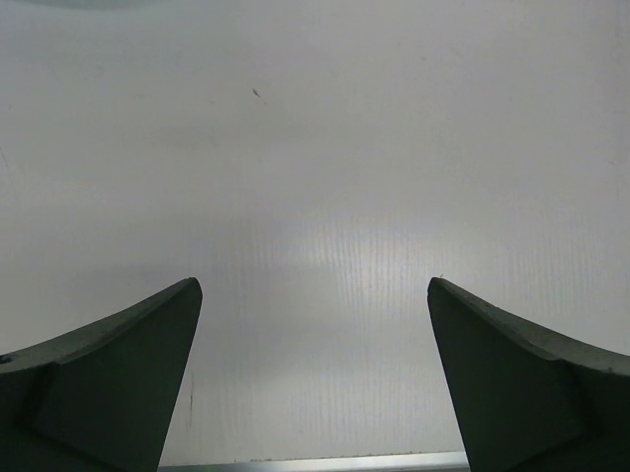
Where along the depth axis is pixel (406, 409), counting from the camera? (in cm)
29
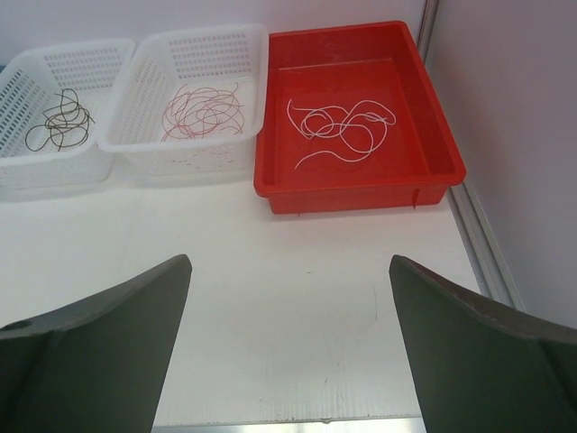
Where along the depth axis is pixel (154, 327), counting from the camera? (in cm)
11
